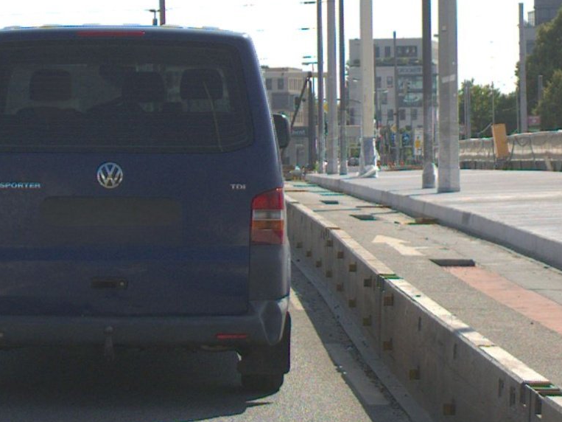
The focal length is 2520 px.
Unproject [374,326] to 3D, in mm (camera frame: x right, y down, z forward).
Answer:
(640, 788, 17482)

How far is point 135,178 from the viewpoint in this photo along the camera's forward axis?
40.3ft

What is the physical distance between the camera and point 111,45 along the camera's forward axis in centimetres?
1245

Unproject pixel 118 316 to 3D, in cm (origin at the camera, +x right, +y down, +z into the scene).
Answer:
(-79, 51, 1231)

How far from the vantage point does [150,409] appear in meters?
12.7

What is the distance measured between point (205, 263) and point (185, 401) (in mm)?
1024

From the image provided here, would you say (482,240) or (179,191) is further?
(482,240)

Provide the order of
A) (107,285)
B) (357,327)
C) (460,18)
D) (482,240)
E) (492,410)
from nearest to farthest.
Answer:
1. (492,410)
2. (107,285)
3. (357,327)
4. (482,240)
5. (460,18)

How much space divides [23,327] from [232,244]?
3.60 ft

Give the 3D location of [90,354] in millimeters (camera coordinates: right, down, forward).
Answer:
(-927, 692, 12289)

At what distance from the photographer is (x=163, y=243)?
40.4 feet

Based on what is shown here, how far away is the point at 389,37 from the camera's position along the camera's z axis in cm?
6500

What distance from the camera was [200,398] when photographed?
13.1m

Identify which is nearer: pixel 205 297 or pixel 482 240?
pixel 205 297

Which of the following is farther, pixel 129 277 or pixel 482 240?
pixel 482 240

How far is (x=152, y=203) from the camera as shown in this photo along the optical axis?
12268 millimetres

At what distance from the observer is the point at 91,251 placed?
1229 cm

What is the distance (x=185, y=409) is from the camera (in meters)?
12.7

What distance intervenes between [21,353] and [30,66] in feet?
4.58

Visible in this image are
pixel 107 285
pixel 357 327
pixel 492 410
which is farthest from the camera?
pixel 357 327

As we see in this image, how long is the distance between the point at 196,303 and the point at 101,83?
3.82ft

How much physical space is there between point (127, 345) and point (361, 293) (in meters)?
6.69

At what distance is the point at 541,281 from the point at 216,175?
1141 cm
